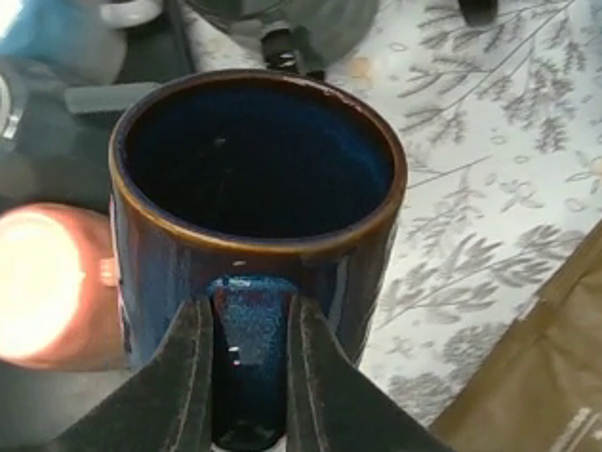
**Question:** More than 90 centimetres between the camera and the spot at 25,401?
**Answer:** No

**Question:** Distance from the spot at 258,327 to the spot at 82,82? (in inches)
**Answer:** 12 inches

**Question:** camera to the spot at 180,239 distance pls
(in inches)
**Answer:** 5 inches

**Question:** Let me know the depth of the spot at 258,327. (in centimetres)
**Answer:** 13 centimetres

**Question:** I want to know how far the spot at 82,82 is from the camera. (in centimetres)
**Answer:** 41 centimetres

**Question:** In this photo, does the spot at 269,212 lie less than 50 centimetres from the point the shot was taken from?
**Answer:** Yes

